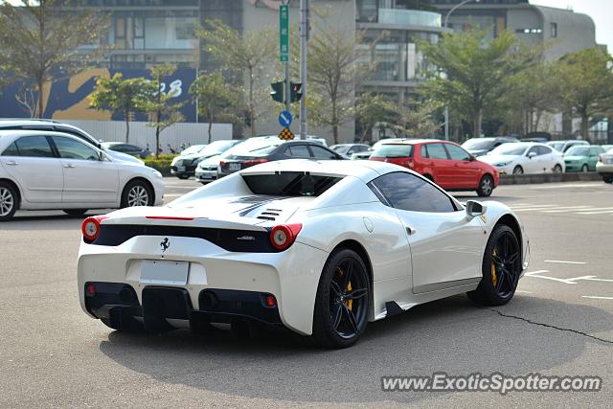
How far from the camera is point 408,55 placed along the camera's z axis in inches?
3083

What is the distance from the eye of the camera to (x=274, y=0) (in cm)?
7450

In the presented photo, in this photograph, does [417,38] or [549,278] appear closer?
[549,278]

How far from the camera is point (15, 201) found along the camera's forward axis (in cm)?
1730

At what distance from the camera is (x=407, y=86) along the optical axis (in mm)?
77438

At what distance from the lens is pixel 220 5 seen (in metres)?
75.0

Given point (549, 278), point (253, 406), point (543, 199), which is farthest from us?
point (543, 199)

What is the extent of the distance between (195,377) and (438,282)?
259 centimetres

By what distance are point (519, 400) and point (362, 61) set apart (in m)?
61.1

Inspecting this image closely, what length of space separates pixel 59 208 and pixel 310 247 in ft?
39.2

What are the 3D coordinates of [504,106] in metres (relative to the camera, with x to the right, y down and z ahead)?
(12.50, -6.18, 65.06)

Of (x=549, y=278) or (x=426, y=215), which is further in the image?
(x=549, y=278)

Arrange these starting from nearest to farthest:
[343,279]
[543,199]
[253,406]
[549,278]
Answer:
[253,406], [343,279], [549,278], [543,199]

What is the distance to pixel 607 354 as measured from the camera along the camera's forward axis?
267 inches

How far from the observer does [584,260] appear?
40.5 feet

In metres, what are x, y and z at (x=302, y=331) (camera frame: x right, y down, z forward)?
(-0.03, 0.81, 6.57)

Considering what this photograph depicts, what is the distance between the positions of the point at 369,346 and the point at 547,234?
31.0 feet

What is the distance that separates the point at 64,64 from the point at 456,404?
53927mm

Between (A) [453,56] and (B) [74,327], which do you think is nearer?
(B) [74,327]

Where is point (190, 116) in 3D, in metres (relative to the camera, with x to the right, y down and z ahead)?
(-7.07, -5.36, 62.56)

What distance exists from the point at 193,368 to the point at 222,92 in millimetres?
53994

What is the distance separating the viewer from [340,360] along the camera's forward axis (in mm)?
6555

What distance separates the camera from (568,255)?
42.2 ft
